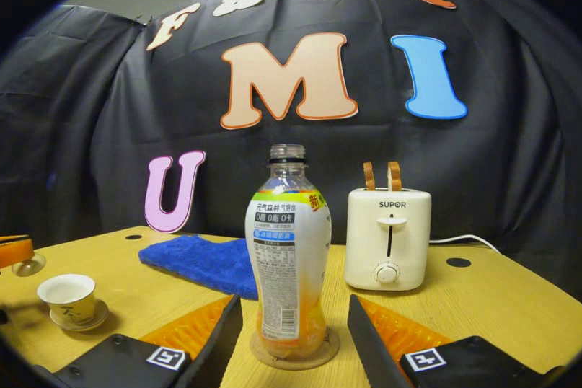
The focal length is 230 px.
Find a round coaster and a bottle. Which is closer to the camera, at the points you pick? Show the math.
Round coaster: at (327, 350), depth ≈ 18.9 cm
Bottle: at (288, 221), depth ≈ 14.2 cm
Comparison: 14.2 < 18.9
Answer: bottle
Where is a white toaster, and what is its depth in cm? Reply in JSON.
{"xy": [388, 234], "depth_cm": 30.5}
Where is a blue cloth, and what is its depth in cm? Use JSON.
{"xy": [208, 262], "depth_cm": 38.8}
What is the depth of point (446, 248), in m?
0.505
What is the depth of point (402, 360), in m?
0.066
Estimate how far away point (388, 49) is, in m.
0.538
